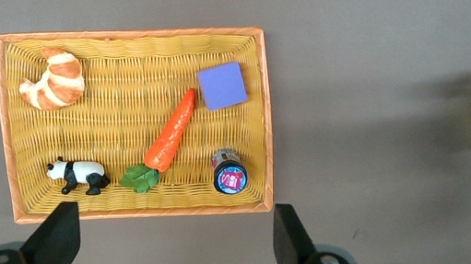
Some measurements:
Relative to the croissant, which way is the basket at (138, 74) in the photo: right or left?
right
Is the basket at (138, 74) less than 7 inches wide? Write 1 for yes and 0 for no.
0
